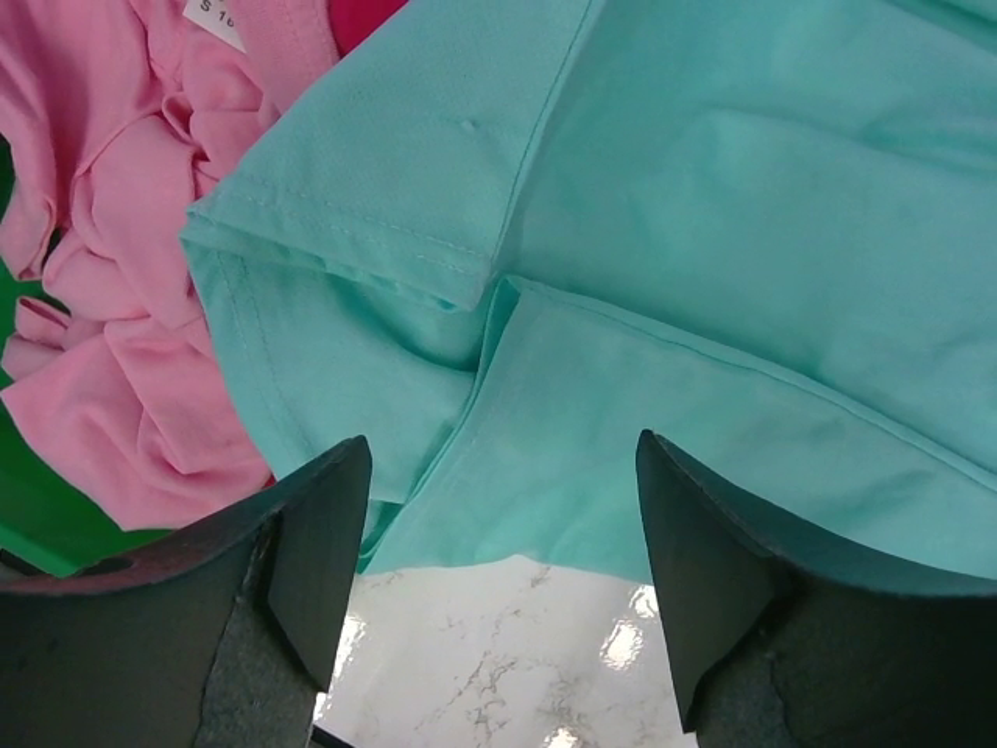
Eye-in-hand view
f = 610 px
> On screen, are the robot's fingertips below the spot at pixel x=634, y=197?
Yes.
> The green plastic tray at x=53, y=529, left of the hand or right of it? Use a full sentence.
Relative to the end effector, the green plastic tray at x=53, y=529 falls on the left.
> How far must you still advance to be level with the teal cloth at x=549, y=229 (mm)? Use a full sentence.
In the gripper's forward direction, the gap from the tips to the teal cloth at x=549, y=229 measures 89 millimetres.
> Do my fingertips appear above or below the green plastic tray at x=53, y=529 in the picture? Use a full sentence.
The fingertips appear above the green plastic tray at x=53, y=529 in the picture.
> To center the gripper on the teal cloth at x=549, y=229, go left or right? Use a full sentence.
Relative to my fingers, the teal cloth at x=549, y=229 is on my right.
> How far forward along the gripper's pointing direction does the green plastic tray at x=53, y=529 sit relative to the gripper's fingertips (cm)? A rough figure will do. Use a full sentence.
The approach depth from the fingertips to the green plastic tray at x=53, y=529 is about 4 centimetres.
